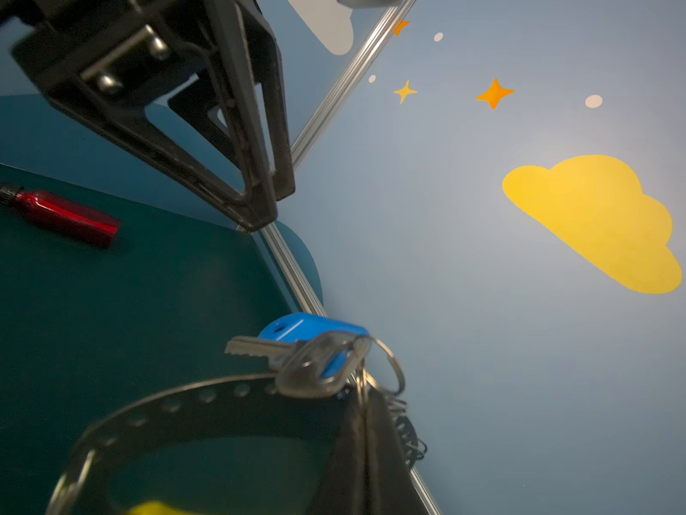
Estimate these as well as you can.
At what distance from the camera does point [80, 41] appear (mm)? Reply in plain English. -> Point [80, 41] is at a depth of 83 millimeters.
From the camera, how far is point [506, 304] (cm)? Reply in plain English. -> The camera is separated from point [506, 304] by 45.6 centimeters.
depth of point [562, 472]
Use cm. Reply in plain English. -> Point [562, 472] appears at a camera distance of 39.7 centimeters.
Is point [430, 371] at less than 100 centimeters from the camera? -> yes
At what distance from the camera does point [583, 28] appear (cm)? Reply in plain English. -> Measured from the camera, point [583, 28] is 44.0 centimeters away.
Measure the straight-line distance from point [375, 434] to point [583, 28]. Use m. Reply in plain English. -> Measured in 3D, the distance from point [375, 434] to point [583, 28] is 0.679 meters.
